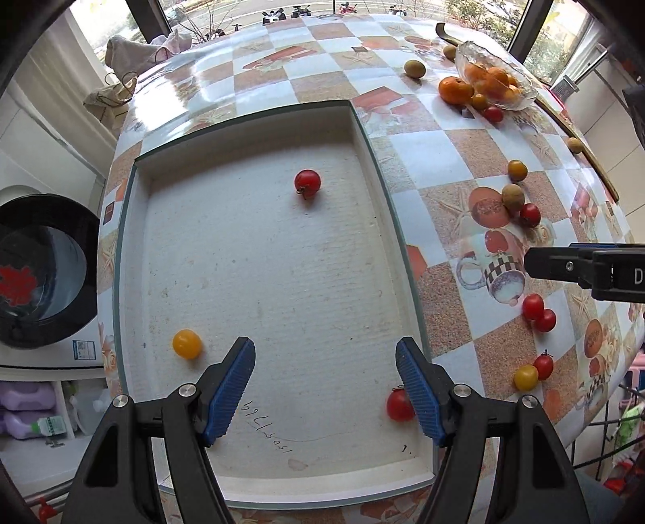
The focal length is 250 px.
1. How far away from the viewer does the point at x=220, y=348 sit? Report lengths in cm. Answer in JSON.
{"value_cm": 15.7}
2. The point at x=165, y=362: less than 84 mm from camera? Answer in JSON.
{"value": false}
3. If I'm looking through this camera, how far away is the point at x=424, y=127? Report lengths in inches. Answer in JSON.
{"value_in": 7.9}
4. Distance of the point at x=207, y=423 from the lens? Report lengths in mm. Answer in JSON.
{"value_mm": 61}
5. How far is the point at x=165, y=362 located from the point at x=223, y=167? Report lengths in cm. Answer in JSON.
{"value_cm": 17.0}
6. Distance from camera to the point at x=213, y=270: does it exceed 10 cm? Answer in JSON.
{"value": true}
